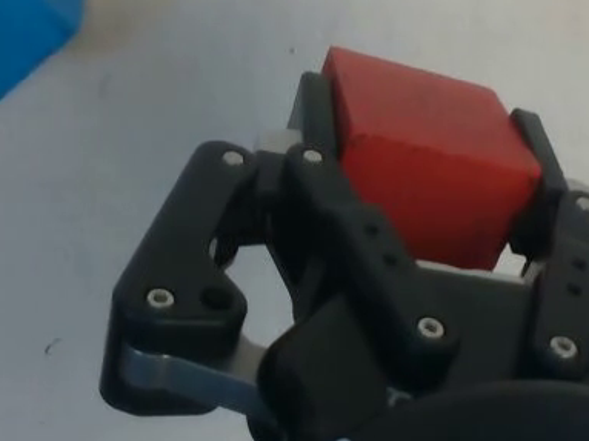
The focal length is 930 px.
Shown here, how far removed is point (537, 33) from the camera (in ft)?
1.339

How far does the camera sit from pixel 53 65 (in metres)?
0.399

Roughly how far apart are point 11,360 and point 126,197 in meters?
0.135

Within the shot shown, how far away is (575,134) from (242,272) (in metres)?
0.179

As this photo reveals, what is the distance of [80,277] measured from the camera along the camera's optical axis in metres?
0.479

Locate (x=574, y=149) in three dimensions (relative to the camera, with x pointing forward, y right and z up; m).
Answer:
(0.452, 0.134, 0.034)

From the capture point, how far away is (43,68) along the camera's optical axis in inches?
15.70

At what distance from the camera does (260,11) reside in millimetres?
390

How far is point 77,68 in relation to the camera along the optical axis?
400 mm

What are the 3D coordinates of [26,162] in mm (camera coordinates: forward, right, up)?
(429, -121, 26)

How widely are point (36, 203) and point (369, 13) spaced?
179 mm

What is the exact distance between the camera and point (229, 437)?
1.892 feet

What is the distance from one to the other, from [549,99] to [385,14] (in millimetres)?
91

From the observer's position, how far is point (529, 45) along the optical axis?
0.412m

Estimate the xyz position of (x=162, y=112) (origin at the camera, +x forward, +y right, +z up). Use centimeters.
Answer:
(41.8, -5.9, 4.8)

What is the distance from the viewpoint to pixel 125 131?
423 millimetres
